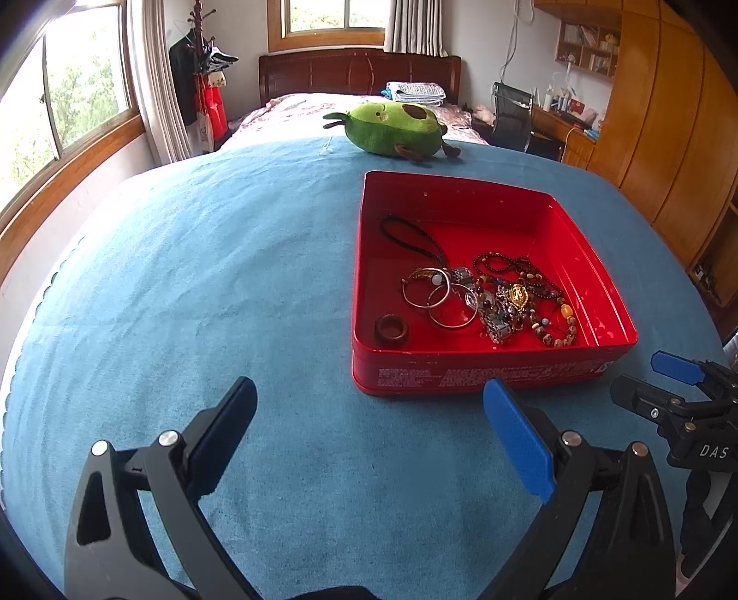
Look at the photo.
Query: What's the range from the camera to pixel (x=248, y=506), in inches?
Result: Maybe 5.8 in.
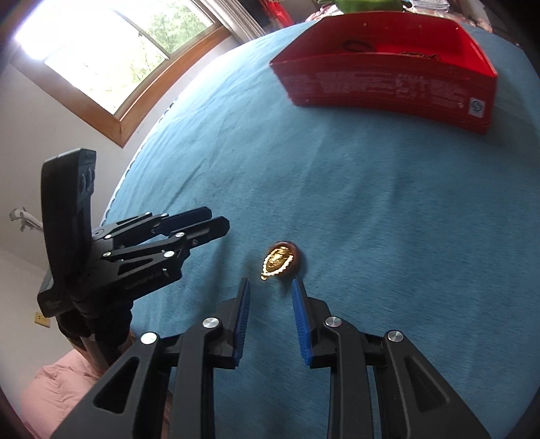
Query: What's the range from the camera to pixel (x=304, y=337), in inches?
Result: Maybe 2.9 in.
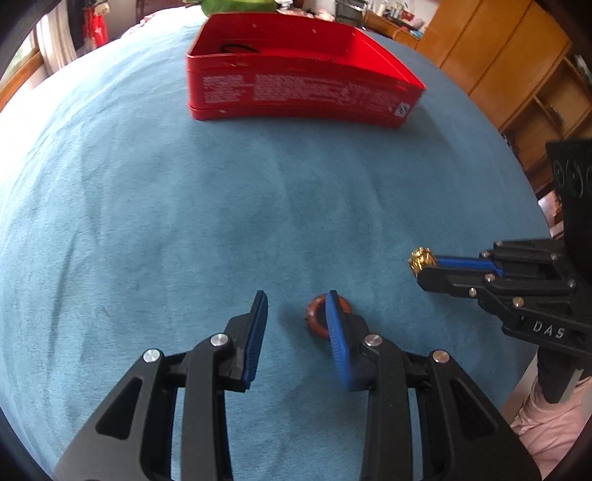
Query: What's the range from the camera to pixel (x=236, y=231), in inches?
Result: Maybe 5.9 in.
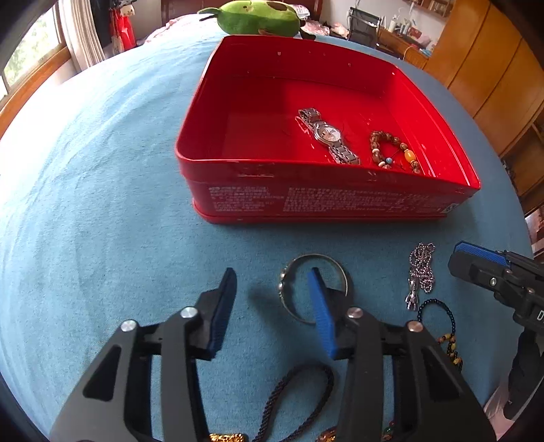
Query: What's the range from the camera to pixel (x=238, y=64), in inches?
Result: Maybe 8.5 in.
